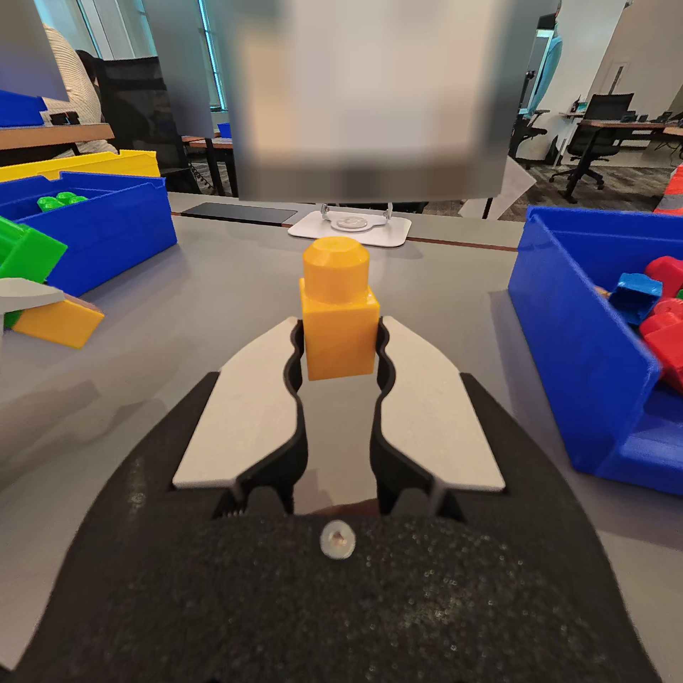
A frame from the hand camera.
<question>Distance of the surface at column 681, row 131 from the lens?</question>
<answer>Approximately 1936mm.</answer>
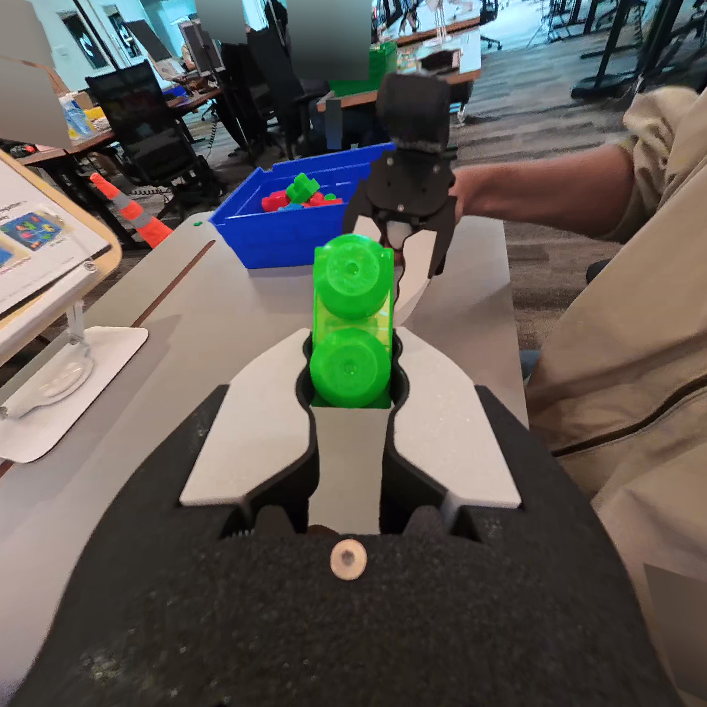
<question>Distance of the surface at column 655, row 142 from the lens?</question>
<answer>Approximately 291mm.</answer>
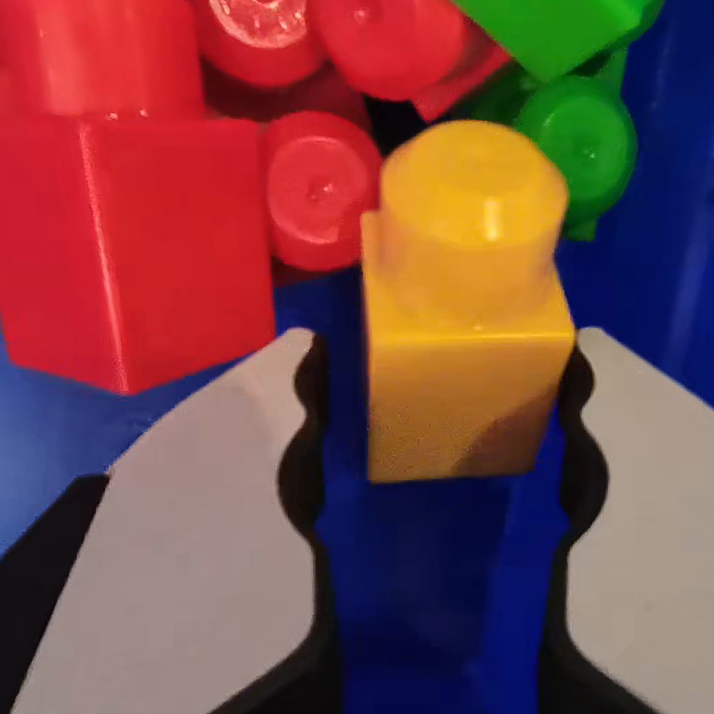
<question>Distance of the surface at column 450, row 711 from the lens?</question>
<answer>Approximately 181mm.</answer>
